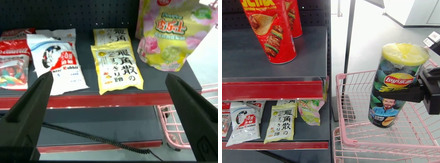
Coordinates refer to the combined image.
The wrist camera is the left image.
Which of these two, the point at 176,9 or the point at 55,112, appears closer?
the point at 176,9

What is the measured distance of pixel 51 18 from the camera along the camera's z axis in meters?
0.45

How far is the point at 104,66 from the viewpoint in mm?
381

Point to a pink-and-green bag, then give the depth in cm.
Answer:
(172, 31), 34.6 cm

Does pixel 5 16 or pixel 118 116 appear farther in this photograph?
pixel 118 116

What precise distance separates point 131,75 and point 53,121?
422 mm

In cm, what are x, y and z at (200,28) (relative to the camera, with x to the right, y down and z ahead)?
(18.4, -10.8, 31.9)

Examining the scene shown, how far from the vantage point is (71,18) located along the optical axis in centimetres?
45.9

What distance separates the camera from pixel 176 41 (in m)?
0.35

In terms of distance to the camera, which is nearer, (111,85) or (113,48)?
(111,85)

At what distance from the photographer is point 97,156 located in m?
0.59

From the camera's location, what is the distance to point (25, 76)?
0.36m

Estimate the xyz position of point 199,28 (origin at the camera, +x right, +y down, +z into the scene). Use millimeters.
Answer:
(184, -108, 320)

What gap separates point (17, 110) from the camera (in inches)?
3.21

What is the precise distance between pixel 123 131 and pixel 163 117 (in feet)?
0.61

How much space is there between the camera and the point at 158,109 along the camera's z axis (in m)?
0.68

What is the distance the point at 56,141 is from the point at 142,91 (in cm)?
40.9

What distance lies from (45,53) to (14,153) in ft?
1.08
